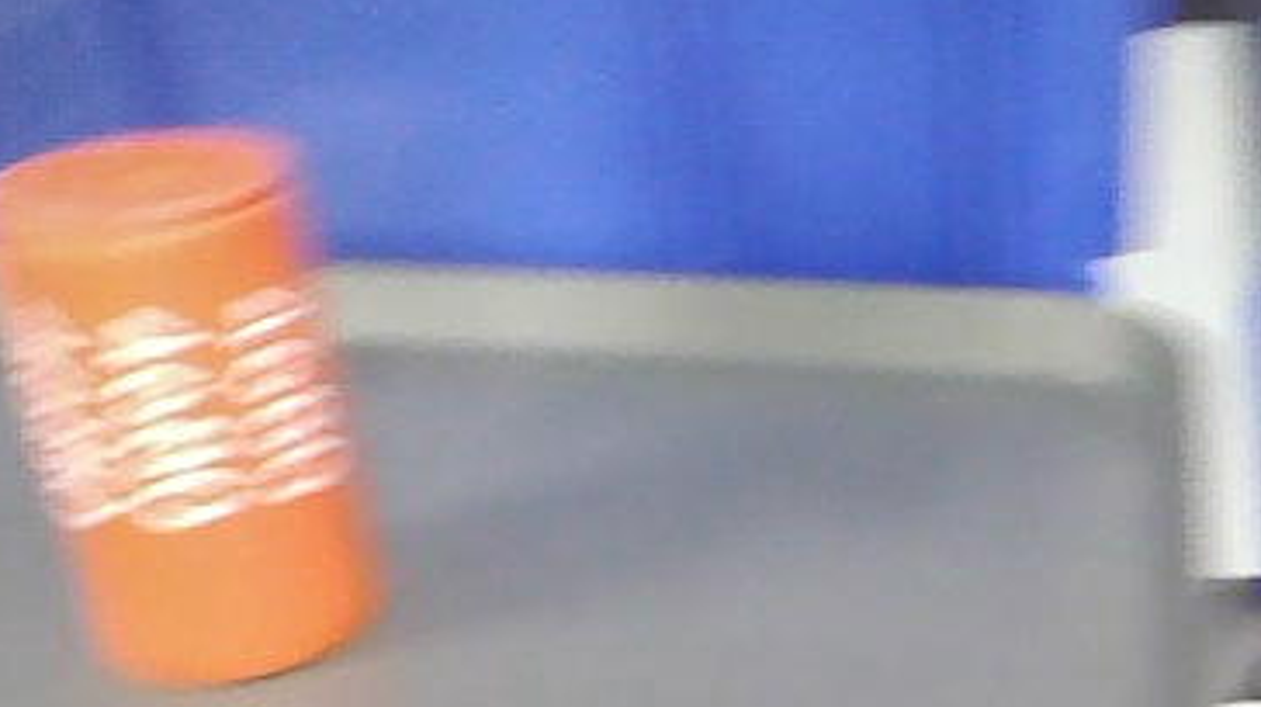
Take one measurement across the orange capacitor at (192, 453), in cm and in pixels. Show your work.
Actual size ≈ 9.0 cm
Endpoints: (113, 135), (248, 677)
Size in the image = √((248 - 113)² + (677 - 135)²) = 559 px
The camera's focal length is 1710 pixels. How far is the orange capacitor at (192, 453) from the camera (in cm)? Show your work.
Distance = focal length × actual size / size in the image = 1710 × 9.0 / 559 = 27.5 cm
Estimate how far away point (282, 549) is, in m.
0.281
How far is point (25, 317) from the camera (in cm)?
25.8
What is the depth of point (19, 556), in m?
0.331
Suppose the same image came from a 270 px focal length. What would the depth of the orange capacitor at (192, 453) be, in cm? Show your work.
Distance = focal length × actual size / size in the image = 270 × 9.0 / 559 = 4.3 cm
